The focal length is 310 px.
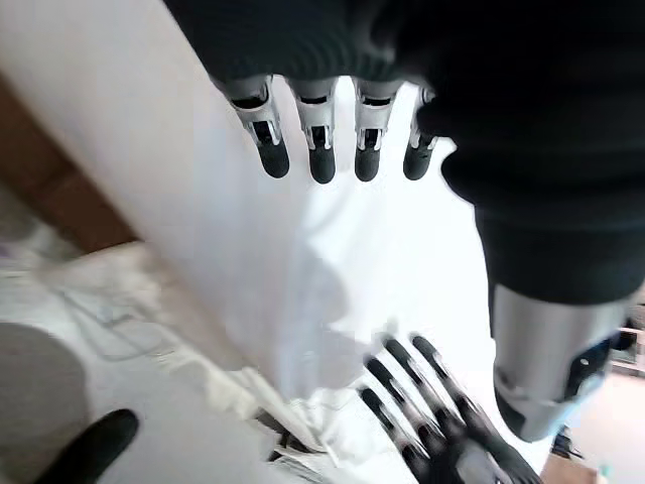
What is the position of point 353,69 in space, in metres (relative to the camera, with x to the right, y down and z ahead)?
(0.006, -0.050, 0.082)

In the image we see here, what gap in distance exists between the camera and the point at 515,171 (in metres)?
0.069

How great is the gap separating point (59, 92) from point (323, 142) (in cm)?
18.4

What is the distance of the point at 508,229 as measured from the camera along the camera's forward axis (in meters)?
0.082

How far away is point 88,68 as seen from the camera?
0.196 metres

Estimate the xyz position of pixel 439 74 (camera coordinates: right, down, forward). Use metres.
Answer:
(0.023, -0.039, 0.066)

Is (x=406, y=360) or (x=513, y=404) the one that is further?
(x=406, y=360)

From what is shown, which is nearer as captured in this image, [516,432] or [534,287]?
[534,287]

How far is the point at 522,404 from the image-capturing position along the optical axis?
139 mm

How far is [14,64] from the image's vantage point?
0.668 feet

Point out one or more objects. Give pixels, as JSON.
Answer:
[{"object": "white cloth", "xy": [252, 251]}]

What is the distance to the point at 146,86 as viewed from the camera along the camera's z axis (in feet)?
0.650

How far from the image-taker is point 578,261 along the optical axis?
0.078 m

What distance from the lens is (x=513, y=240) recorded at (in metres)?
0.084

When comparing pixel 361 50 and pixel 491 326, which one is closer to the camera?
pixel 361 50

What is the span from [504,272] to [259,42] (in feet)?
0.300

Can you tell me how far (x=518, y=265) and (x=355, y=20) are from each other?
74mm
